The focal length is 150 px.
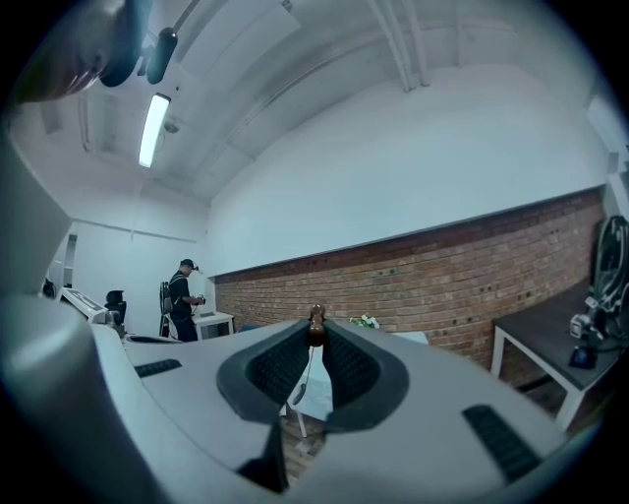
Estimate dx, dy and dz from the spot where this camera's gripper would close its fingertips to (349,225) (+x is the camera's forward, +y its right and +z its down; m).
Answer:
(0.950, 0.257, -0.223)

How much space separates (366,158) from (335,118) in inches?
27.92

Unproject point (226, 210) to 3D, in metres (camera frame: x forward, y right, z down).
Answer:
(2.267, -1.509, -0.665)

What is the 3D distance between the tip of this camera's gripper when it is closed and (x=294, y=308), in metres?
1.430

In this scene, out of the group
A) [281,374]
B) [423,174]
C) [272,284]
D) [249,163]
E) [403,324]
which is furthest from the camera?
[249,163]

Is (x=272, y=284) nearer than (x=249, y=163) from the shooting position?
Yes

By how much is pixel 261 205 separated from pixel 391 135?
4.936 feet

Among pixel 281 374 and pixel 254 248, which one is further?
pixel 254 248

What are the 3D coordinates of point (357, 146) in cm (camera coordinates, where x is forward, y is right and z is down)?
(108.4, 35.7, -87.2)

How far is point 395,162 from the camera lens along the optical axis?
906mm

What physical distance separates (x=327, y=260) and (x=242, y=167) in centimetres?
214.8

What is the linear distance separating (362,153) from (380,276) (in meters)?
0.984

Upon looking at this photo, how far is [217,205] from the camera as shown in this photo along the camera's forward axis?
256.4 centimetres

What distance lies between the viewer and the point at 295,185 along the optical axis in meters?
1.409

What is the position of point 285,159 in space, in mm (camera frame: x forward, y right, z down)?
(1561, -345, -1040)

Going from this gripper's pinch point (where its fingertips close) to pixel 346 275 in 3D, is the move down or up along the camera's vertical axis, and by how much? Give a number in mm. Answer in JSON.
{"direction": "down", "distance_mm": 157}

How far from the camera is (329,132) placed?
1263mm

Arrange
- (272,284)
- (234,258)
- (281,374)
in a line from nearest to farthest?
(281,374)
(272,284)
(234,258)

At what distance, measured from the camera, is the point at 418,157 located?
819 mm

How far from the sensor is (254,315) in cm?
176.0

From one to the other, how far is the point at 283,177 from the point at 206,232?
232.0 cm

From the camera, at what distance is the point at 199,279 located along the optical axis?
95.35 inches

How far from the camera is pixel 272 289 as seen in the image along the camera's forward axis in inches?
63.43

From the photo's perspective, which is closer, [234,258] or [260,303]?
[260,303]

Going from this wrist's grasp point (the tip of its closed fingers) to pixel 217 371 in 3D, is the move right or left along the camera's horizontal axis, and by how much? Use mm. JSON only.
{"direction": "left", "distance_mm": 28}

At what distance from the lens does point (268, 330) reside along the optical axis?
0.077 meters

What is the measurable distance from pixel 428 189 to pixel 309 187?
0.960 m
